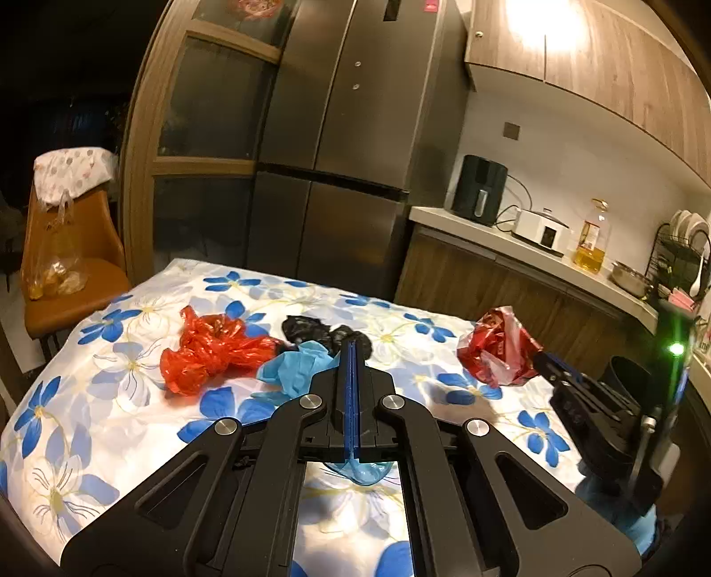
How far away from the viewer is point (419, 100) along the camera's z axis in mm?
698

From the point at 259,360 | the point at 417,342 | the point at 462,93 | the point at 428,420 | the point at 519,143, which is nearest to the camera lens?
the point at 428,420

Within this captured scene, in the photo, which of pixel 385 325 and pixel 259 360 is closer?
pixel 259 360

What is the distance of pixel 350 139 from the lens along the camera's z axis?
0.849 metres

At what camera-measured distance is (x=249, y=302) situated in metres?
0.397

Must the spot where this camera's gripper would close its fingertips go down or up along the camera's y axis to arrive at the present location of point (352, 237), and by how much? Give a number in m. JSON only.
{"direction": "up", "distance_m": 0.194}

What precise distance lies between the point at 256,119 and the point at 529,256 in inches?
51.75

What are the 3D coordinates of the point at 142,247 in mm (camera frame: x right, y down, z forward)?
(-819, -136, 816)

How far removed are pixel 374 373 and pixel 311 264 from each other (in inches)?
38.85

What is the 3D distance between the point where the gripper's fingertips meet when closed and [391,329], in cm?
29.6

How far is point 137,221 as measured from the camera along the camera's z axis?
760mm

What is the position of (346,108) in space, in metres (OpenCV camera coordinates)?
(-0.022, -0.621, 0.821)

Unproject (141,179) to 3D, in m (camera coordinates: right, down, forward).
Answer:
(-0.770, -0.373, 0.709)

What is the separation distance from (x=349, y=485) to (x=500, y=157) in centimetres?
151.3

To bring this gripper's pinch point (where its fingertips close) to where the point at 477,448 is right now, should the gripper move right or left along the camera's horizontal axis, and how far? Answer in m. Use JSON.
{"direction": "right", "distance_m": 0.035}

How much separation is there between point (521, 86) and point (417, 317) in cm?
122.5

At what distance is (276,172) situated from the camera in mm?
1068

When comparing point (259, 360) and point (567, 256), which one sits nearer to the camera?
point (259, 360)

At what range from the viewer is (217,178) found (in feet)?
3.405

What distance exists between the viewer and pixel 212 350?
0.218 m

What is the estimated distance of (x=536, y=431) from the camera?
0.821 ft

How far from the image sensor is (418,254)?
0.980 meters

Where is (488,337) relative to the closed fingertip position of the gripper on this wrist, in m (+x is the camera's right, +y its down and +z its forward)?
(0.121, 0.015, 0.085)

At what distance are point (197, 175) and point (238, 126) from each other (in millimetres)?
320

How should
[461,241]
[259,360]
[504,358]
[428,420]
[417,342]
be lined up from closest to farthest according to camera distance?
[428,420]
[504,358]
[259,360]
[417,342]
[461,241]

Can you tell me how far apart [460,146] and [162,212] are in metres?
1.476
